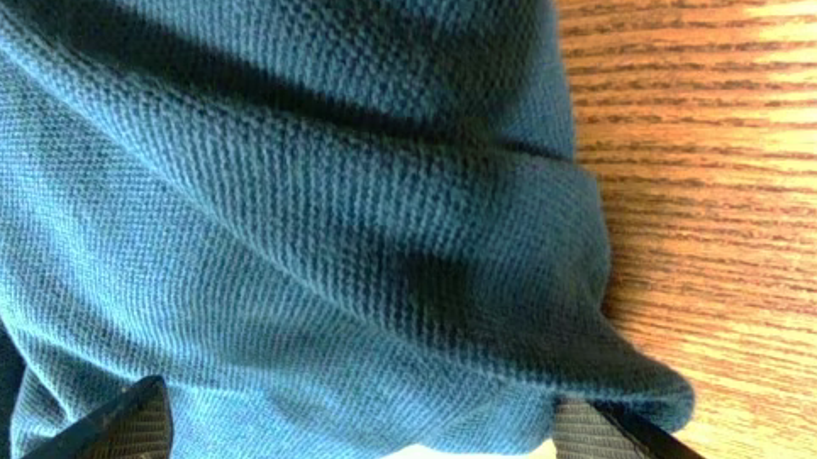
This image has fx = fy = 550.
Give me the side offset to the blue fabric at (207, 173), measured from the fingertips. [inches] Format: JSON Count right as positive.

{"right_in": -0.9}

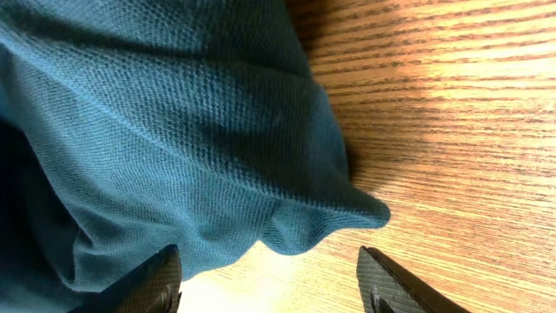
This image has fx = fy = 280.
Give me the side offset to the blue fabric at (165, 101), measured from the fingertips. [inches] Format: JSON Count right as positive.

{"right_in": -0.9}

